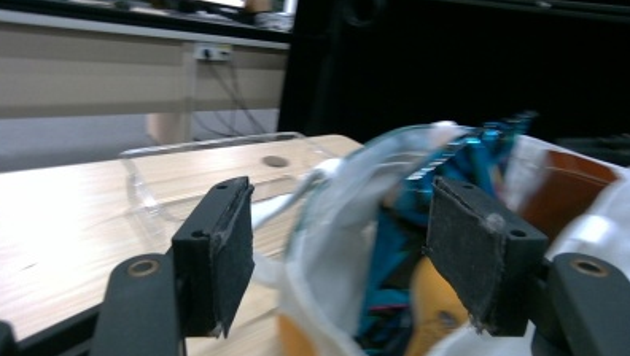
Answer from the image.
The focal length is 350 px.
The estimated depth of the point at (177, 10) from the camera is 1.846 m.
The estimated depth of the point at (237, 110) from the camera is 1.903 m.
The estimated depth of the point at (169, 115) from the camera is 1.873 m.
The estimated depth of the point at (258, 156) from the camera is 0.633 m.
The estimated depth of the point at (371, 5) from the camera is 1.332 m.
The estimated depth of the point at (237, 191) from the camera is 0.089 m.
